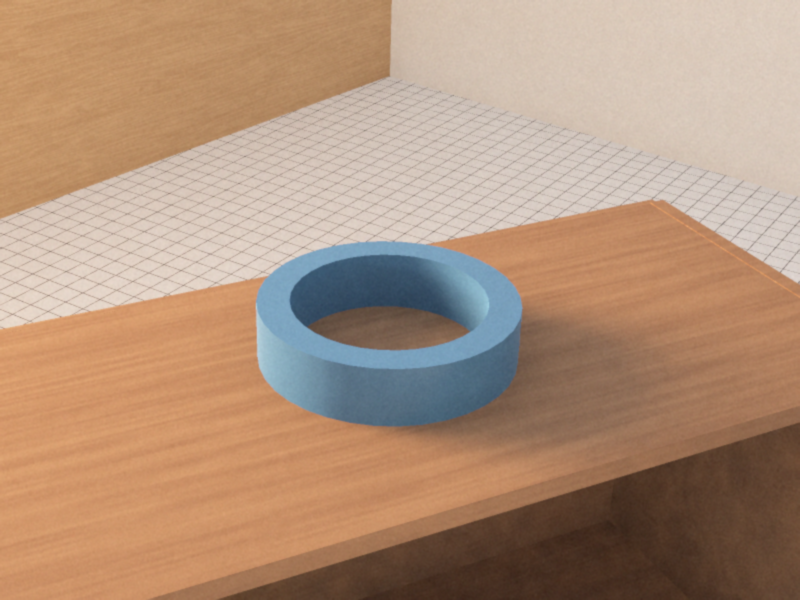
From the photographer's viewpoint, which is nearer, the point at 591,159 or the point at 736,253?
the point at 736,253

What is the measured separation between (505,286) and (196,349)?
0.403 ft

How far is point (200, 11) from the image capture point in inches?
145.89

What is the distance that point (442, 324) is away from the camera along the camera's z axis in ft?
1.717

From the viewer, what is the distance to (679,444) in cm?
45.5

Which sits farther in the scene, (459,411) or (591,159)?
(591,159)

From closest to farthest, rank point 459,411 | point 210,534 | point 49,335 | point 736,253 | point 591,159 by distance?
point 210,534, point 459,411, point 49,335, point 736,253, point 591,159

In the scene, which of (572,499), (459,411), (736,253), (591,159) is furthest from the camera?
(591,159)

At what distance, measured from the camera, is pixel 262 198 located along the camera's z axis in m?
3.555

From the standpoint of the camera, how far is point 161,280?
3.116 metres

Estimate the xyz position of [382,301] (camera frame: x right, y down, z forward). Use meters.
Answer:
(-0.007, 0.001, 0.534)

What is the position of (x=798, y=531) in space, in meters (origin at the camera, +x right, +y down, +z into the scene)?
(0.180, 0.105, 0.583)

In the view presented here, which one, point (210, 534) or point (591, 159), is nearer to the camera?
point (210, 534)

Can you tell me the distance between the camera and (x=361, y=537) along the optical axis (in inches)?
15.92

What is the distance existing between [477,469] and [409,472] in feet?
0.076

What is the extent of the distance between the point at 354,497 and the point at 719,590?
297mm

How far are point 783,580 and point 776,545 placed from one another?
0.017 meters

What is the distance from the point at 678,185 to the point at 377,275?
3305mm

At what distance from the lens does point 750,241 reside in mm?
3399

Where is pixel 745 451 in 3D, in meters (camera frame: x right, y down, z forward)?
(0.163, 0.071, 0.606)

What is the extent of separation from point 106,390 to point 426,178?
10.708ft

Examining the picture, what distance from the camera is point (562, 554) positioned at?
0.701 meters

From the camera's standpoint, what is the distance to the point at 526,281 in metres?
0.559
